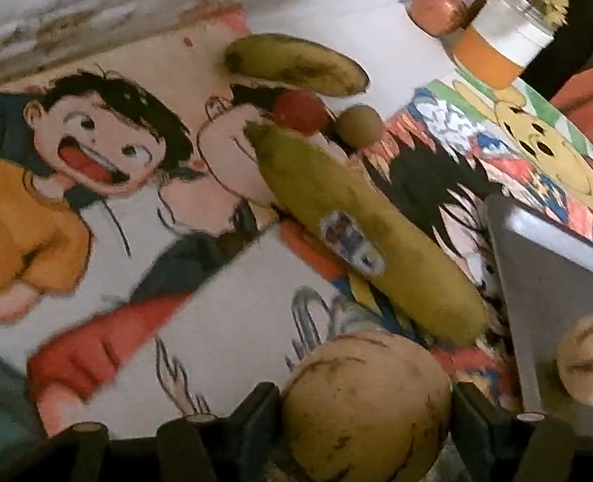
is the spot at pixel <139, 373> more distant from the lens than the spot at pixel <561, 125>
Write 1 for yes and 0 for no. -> 0
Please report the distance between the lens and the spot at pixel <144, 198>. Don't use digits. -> twenty-one centimetres
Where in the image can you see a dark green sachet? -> dark green sachet not found
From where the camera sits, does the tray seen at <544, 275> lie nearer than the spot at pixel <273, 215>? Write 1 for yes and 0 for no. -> 0
